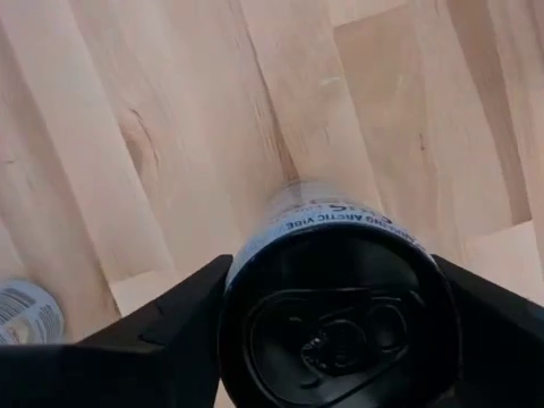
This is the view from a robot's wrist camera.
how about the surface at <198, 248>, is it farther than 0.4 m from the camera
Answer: no
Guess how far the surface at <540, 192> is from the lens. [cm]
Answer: 22.3
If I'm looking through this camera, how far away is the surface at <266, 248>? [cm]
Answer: 8.1
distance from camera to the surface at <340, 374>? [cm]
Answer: 8.0
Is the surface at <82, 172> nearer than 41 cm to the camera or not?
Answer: yes
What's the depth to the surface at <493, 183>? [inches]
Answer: 8.8
